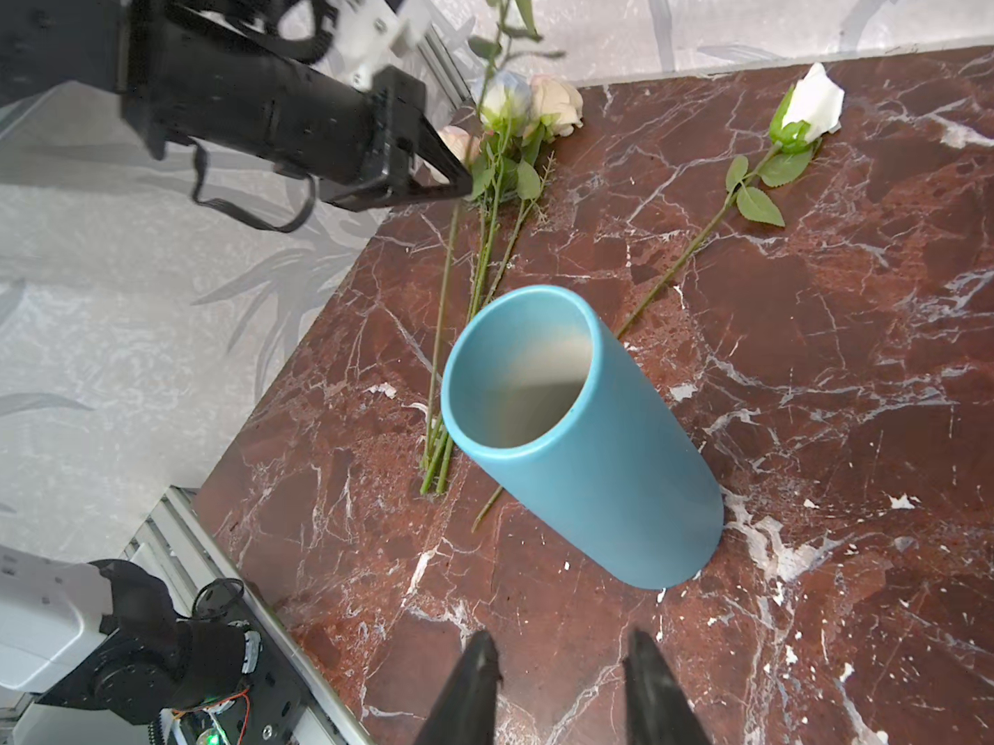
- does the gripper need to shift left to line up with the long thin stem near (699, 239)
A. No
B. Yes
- A
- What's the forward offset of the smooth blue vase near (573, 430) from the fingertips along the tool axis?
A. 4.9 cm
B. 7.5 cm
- B
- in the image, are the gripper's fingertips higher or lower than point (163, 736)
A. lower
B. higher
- B
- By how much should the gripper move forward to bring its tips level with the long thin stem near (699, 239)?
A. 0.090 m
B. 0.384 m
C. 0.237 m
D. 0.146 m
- B
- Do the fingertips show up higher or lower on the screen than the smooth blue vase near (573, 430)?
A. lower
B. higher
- A
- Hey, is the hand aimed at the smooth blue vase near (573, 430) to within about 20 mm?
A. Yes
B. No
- A
